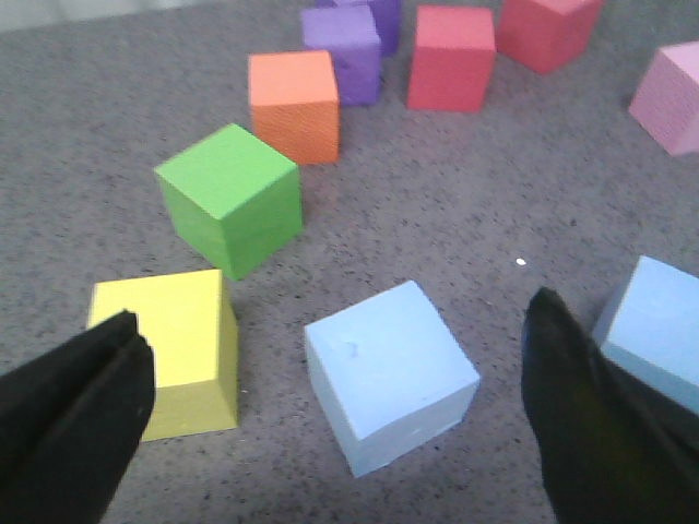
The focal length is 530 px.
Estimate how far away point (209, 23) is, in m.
0.534
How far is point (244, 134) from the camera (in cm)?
33.4
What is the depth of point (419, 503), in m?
0.260
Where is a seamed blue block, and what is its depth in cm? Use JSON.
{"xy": [388, 372], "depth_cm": 23.8}
